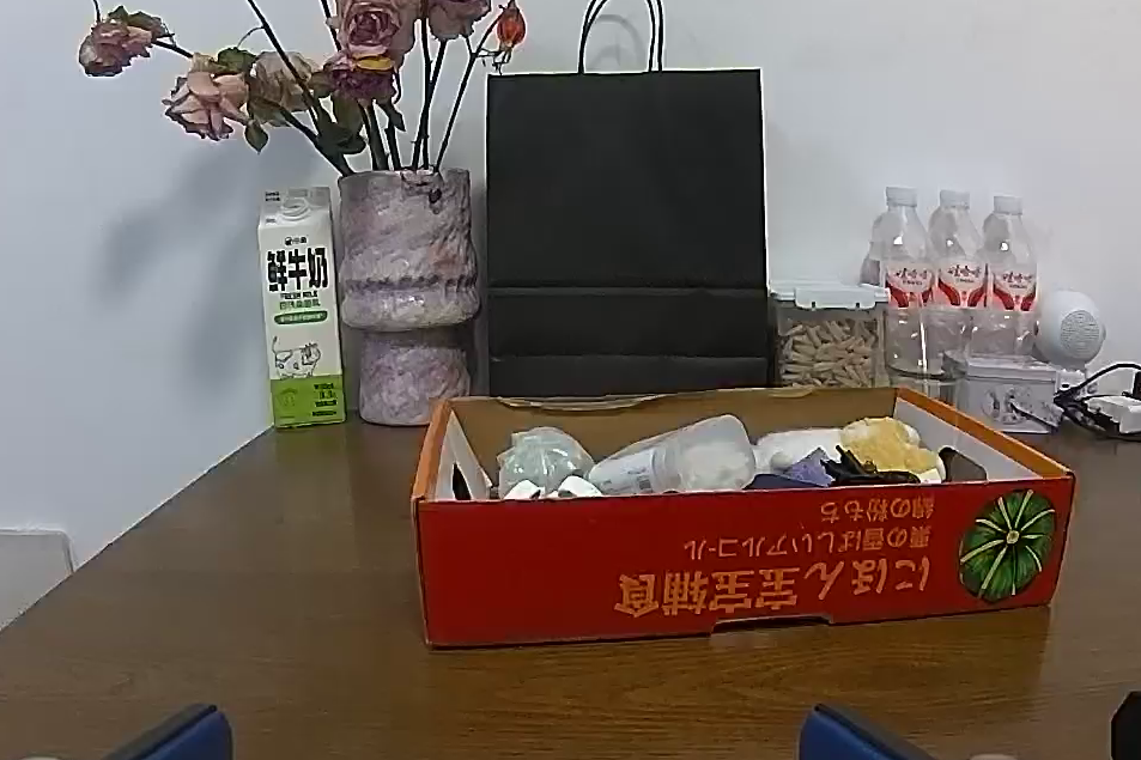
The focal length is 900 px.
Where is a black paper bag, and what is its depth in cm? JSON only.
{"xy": [627, 228], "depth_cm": 78.4}
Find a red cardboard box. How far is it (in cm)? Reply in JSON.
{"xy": [741, 561], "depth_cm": 39.9}
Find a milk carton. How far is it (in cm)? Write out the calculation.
Location: (301, 312)
Opposite edges: (263, 311), (336, 305)
Size in the image = √((336 − 263)² + (311 − 305)²) = 73 px
Real size ≈ 7.3 cm
Distance = focal length × real size ÷ size in the image = 900 × 7.3 ÷ 73 = 90.0 cm
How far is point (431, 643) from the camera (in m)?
0.413
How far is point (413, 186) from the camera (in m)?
0.777
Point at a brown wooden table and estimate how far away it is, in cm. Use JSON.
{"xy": [310, 646], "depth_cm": 42.0}
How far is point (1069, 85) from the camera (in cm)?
77.9
